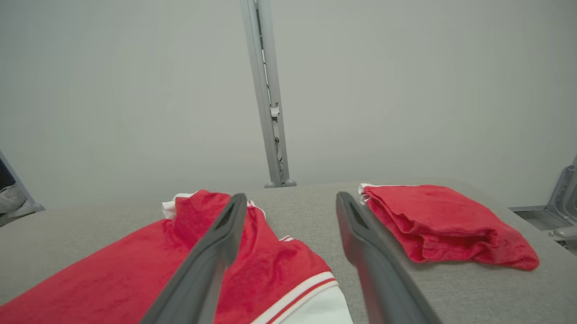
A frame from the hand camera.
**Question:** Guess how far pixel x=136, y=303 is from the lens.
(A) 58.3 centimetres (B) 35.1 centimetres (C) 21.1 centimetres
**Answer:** C

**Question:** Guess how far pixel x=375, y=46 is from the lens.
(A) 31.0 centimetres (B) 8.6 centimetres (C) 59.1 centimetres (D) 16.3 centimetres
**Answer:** C

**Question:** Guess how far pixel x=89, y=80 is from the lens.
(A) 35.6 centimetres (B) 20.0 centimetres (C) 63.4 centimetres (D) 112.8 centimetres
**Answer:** C

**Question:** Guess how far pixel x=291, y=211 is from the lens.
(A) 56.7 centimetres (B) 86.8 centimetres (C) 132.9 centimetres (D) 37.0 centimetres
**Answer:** D

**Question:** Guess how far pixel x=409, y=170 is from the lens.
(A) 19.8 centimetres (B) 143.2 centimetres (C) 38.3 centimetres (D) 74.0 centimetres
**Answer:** D

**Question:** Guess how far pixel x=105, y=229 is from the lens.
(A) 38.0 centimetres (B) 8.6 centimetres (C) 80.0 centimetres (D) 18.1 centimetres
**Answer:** A

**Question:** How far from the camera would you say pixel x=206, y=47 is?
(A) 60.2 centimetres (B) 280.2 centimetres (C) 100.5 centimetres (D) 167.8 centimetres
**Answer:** A

